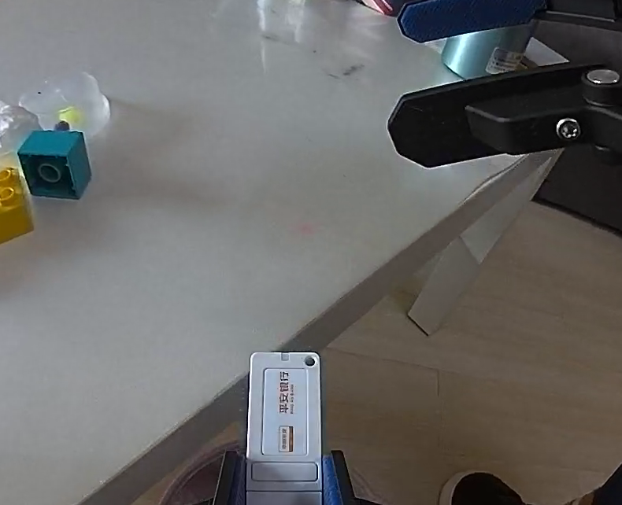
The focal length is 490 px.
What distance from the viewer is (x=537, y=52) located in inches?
16.51

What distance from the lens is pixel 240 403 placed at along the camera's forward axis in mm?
197

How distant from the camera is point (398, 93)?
0.348 m

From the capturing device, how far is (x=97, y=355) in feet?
0.597

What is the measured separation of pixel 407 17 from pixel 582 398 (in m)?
0.792

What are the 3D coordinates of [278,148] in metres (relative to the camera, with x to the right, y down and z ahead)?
(-0.018, -0.062, 0.280)

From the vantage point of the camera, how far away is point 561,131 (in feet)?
0.280

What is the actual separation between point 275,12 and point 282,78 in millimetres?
129

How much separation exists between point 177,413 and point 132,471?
2.9 cm

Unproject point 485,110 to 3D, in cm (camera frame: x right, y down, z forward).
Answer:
(3.6, -3.1, 9.4)

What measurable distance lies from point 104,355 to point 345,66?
0.924ft

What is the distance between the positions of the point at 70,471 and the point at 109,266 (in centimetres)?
9.6

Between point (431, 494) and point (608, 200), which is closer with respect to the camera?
point (431, 494)

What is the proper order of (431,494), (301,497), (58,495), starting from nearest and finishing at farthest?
(301,497), (58,495), (431,494)

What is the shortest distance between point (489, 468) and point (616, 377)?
1.235 ft

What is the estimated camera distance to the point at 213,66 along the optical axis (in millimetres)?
333

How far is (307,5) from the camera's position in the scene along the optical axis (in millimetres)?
436

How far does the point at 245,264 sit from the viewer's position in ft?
0.730

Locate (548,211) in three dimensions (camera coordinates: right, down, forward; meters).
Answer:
(0.557, -0.119, 1.050)

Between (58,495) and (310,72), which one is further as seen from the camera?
(310,72)

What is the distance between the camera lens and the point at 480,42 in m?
0.354

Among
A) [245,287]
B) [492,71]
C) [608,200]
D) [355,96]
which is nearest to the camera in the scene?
[245,287]
